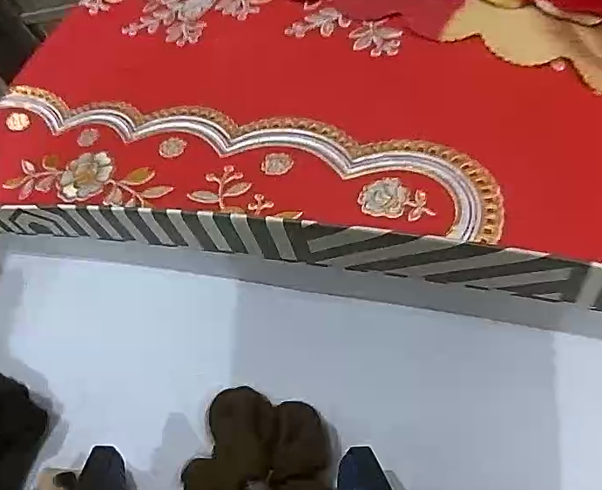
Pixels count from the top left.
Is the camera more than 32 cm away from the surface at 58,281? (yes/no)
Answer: no
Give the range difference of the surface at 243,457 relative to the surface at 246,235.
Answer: Something like -2.8 cm.
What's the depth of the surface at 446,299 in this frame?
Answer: 14.3 cm.
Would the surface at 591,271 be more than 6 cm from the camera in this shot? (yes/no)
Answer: yes
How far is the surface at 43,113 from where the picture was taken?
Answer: Its depth is about 25.5 cm.
